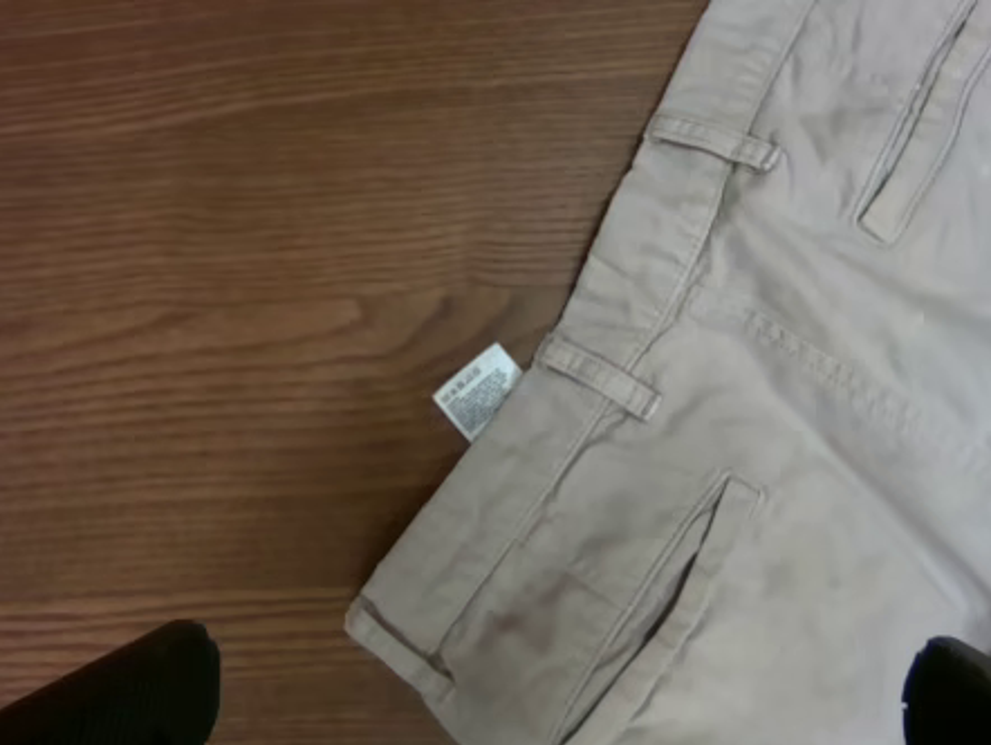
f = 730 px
For the fingers to line up with the small white label, the hand should shift 4.1 cm left.
In the left-right direction, the grey garment at 886,425 is displaced from the claw by 13.7 cm right.
The forward offset of the grey garment at 886,425 from the gripper's fingertips along the approach axis is 20.6 cm.
The remaining forward travel before the fingers are even with the small white label is 21.3 cm.
